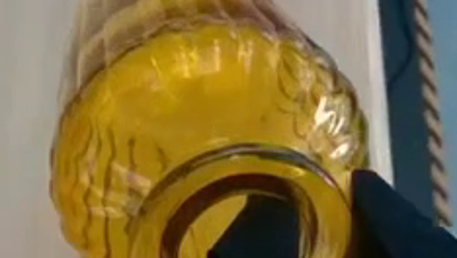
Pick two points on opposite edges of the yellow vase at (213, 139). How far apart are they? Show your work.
Physical size ≈ 5.4 cm
Opposite edges: (60, 117), (364, 161)
Size in the image = √((364 - 60)² + (161 - 117)²) = 307 px
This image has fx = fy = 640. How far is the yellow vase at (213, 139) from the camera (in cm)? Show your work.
Distance = focal length · physical size / size in the image = 640 · 5.4 / 307 = 11.3 cm
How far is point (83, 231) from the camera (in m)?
0.11
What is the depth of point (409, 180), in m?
1.41
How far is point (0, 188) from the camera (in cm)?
23.0
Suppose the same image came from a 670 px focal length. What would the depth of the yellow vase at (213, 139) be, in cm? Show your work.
Distance = focal length · physical size / size in the image = 670 · 5.4 / 307 = 11.8 cm
